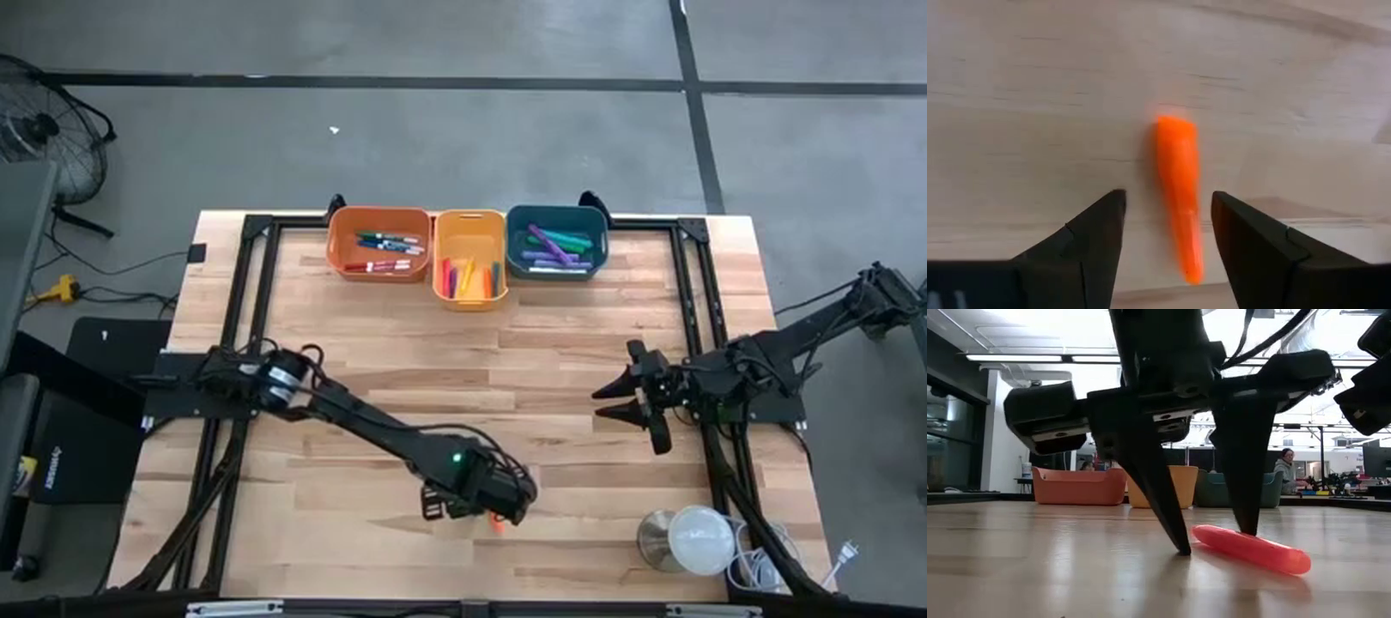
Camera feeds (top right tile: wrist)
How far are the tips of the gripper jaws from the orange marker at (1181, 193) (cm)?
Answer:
The fingertips are 0.8cm from the orange marker at (1181, 193).
